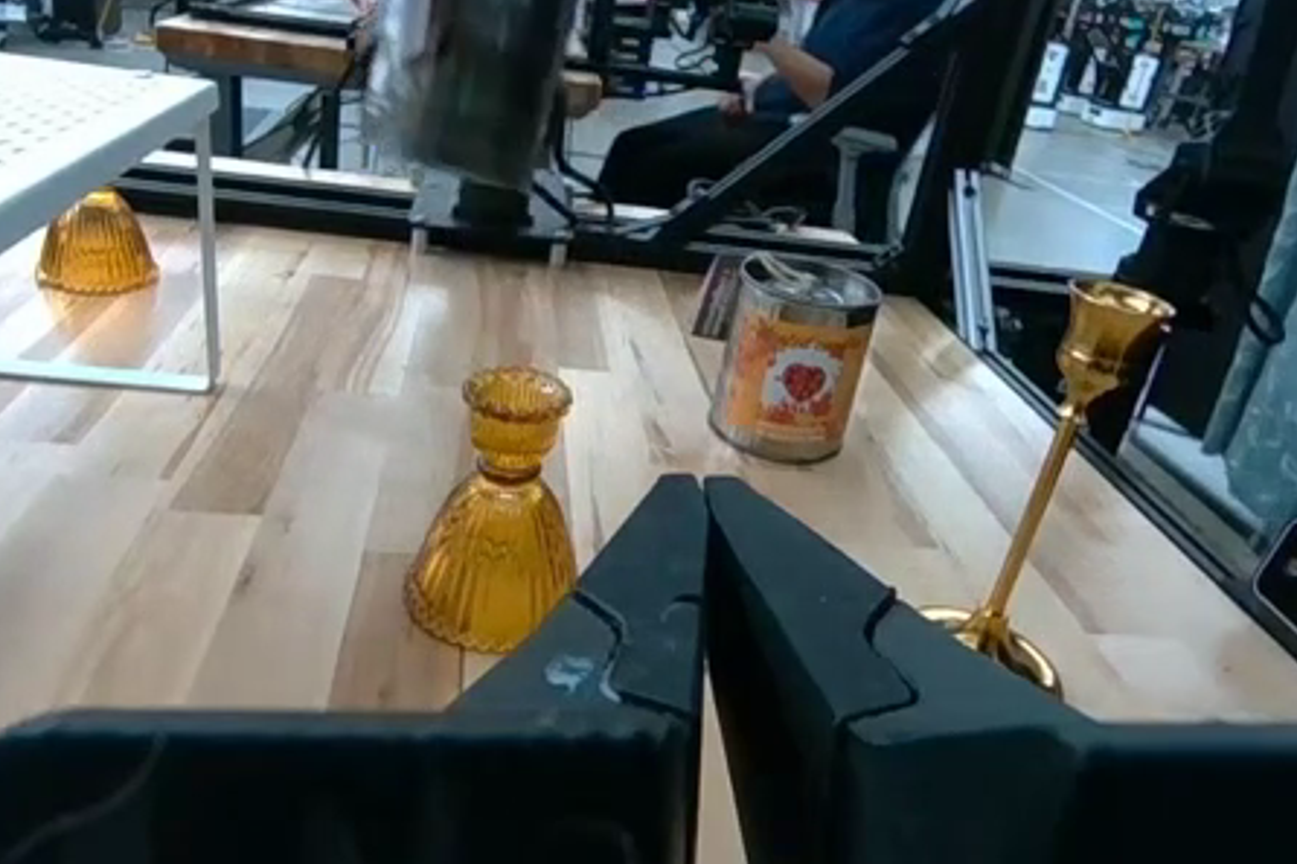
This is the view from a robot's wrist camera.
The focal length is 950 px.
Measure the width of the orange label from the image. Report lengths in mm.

About 63 millimeters

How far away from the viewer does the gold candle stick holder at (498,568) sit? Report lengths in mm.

About 348 millimeters

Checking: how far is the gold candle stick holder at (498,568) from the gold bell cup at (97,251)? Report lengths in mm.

About 390 millimeters

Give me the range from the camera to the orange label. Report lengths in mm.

About 488 millimeters

